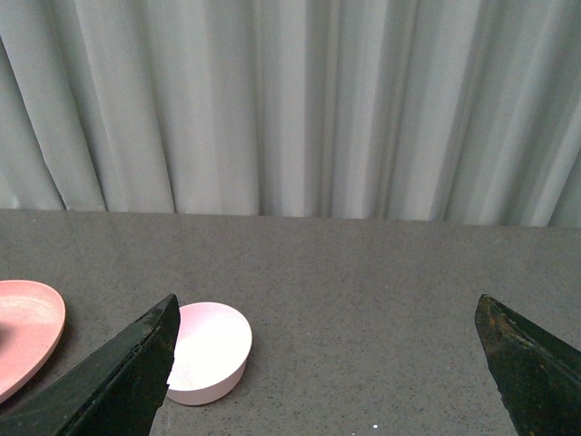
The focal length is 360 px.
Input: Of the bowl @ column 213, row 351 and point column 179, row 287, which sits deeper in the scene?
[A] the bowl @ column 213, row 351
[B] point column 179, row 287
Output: B
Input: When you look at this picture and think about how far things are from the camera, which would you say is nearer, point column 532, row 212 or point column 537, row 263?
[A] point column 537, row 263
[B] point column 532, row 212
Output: A
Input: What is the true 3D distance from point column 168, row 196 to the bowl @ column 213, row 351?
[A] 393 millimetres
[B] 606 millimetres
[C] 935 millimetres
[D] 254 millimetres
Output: A
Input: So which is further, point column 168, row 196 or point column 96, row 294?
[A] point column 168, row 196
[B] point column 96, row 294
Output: A
